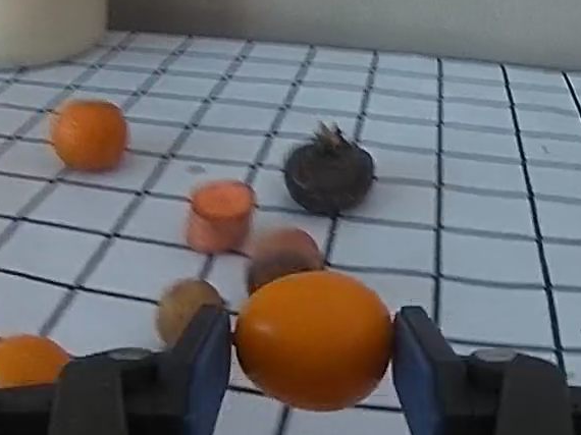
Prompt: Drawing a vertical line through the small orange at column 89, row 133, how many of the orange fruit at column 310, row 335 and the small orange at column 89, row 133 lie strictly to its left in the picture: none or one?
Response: none

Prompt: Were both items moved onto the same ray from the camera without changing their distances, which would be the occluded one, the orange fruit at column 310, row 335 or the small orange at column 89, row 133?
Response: the small orange

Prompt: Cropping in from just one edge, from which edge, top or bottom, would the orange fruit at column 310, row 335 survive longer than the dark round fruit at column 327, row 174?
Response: top

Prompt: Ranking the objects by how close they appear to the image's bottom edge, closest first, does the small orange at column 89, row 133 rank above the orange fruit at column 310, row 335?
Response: no

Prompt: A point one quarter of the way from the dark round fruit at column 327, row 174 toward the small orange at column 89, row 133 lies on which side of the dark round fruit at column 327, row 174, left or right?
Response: left

